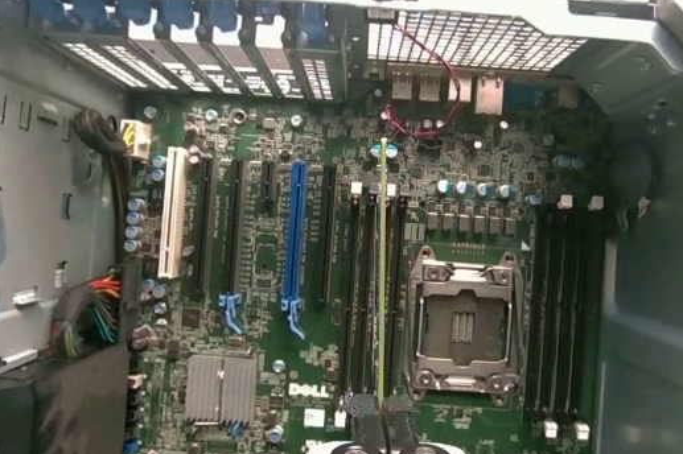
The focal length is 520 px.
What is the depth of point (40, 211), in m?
0.270
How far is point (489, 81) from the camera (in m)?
0.323
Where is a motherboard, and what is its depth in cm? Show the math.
Position in the image: (263, 234)
Endpoints: (144, 298), (601, 285)
Size in pixels = sqrt((601 - 144)**2 + (298 - 285)**2) = 457 px
True size ~ 30.5 cm
Depth = focal length * true size / size in pixels = 520 * 30.5 / 457 = 34.7 cm
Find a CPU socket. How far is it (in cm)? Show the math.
Position in the image: (465, 306)
Endpoints: (461, 390), (467, 264)
Size in pixels = sqrt((467 - 461)**2 + (390 - 264)**2) = 126 px
True size ~ 8.4 cm
Depth = focal length * true size / size in pixels = 520 * 8.4 / 126 = 34.7 cm
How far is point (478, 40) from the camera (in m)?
0.273
